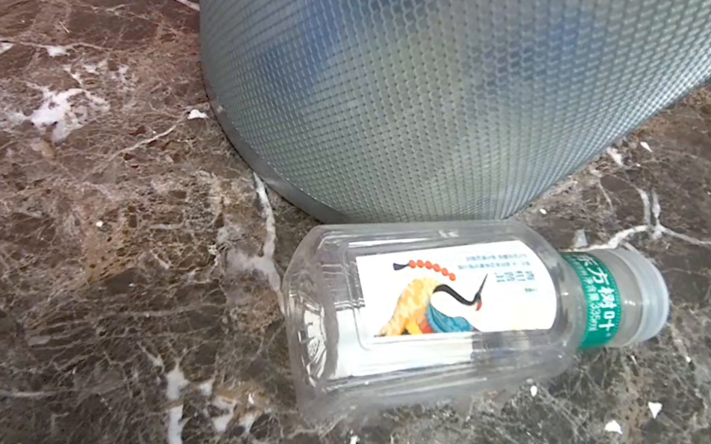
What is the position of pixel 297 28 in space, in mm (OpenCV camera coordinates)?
(-20, -62, 166)

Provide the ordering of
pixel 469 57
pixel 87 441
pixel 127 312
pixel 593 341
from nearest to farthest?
pixel 469 57
pixel 87 441
pixel 127 312
pixel 593 341

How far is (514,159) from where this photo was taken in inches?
7.97

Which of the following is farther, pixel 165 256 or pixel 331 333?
pixel 165 256

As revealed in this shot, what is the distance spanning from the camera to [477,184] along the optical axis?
21.7cm

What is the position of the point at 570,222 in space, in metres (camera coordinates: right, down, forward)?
(0.121, -0.001, 0.297)

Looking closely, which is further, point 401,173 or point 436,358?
point 401,173

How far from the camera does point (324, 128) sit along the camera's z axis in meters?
0.200

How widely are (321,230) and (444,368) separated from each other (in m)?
0.059

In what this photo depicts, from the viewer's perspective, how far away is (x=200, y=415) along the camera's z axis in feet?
0.636

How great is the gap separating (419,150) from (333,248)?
0.052 metres

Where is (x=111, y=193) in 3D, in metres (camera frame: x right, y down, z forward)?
(-0.109, -0.012, 0.217)

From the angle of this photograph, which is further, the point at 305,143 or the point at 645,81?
the point at 305,143

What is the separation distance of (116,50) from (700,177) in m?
0.371

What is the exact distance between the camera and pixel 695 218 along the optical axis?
33.0 centimetres

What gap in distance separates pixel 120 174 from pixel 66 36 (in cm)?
8.2

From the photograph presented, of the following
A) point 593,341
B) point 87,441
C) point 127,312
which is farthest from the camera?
point 593,341

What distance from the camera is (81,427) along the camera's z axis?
17.9cm

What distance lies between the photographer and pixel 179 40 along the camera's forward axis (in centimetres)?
26.4

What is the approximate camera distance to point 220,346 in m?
0.206

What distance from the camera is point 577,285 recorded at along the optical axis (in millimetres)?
210

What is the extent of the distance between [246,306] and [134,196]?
0.069 m

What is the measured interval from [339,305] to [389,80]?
0.072 m
